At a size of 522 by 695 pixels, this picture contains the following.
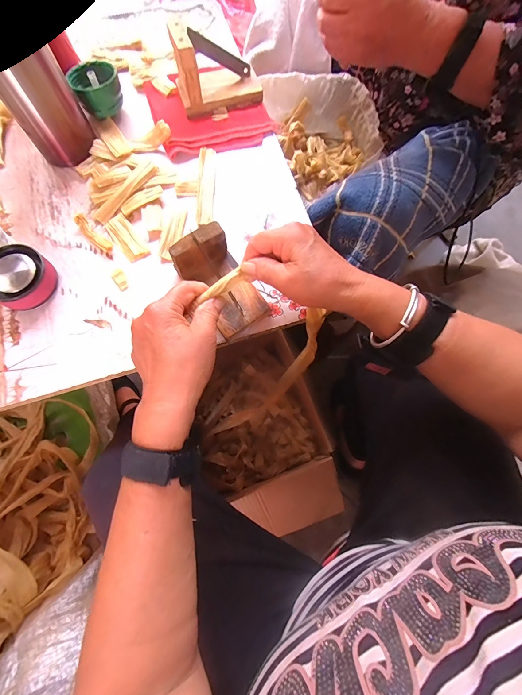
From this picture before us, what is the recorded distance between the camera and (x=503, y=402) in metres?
0.266

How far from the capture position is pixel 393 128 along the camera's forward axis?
551 mm

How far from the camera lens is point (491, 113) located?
1.294 feet

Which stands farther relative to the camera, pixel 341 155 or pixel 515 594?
pixel 341 155

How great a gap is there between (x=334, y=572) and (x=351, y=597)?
4.94 inches

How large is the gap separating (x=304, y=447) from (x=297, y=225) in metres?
0.502

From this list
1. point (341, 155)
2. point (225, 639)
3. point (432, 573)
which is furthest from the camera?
point (341, 155)

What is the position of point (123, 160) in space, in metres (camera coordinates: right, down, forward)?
(-0.179, -0.245, 0.401)

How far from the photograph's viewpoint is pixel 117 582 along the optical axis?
0.212m

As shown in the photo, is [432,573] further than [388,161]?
No

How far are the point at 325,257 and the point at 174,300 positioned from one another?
13.5 centimetres

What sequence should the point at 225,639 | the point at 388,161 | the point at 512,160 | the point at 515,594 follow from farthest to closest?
1. the point at 512,160
2. the point at 388,161
3. the point at 225,639
4. the point at 515,594

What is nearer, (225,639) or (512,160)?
(225,639)

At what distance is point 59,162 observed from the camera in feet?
1.327

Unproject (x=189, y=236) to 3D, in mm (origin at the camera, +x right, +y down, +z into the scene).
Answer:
(-74, -115, 319)

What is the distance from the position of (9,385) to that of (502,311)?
0.715m

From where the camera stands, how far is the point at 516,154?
504 mm

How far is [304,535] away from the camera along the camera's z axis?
699 millimetres

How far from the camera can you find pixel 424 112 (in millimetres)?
498

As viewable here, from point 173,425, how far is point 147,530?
7.4cm

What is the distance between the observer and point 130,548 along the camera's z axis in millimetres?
217

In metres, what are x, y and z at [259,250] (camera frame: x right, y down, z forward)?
(-0.001, -0.092, 0.290)

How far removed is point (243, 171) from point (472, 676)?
1.623 ft
